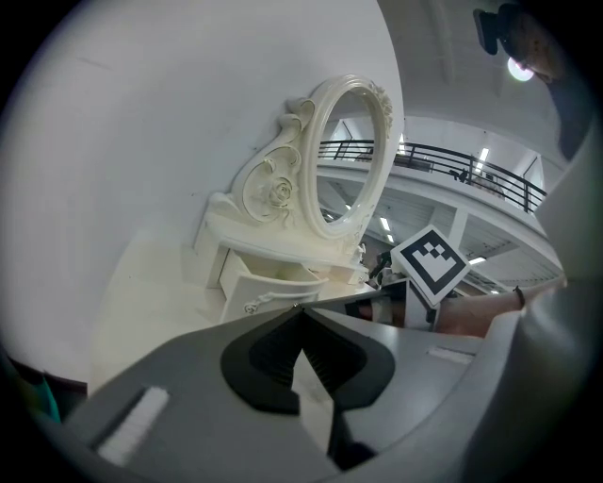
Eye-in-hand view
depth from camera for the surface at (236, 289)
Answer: Approximately 12.8 centimeters
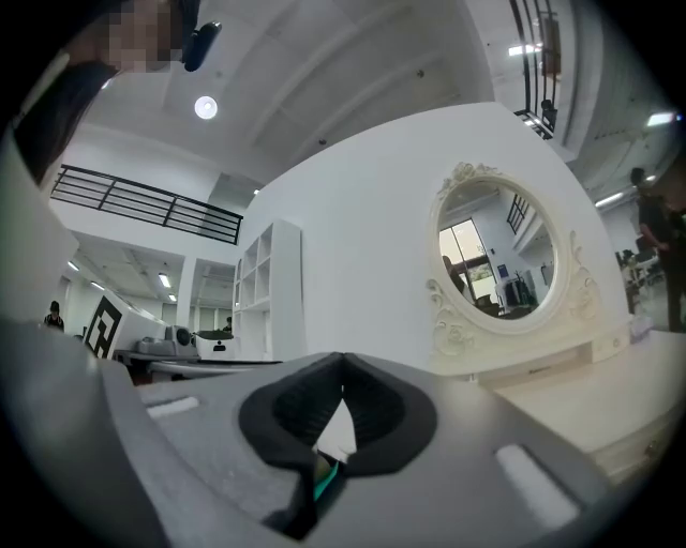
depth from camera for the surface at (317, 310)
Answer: Approximately 106.5 centimeters
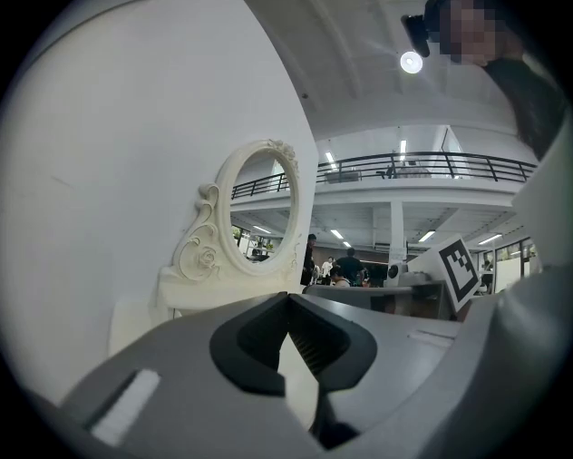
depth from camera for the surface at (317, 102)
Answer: Approximately 356.9 centimeters
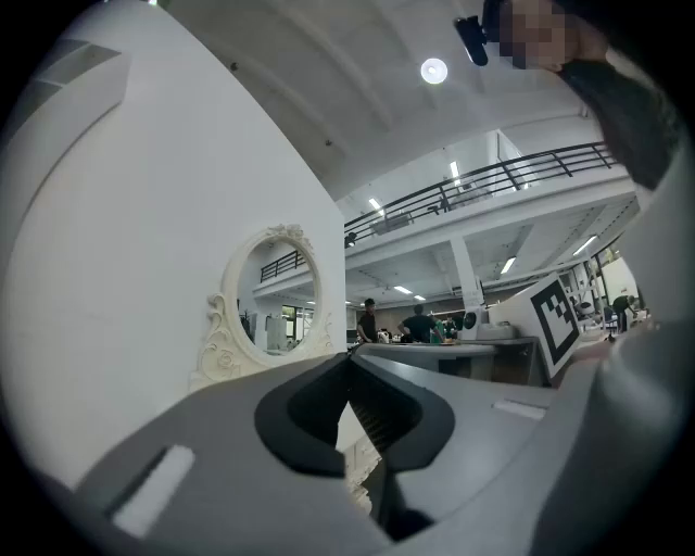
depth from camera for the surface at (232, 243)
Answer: Approximately 62.8 centimeters
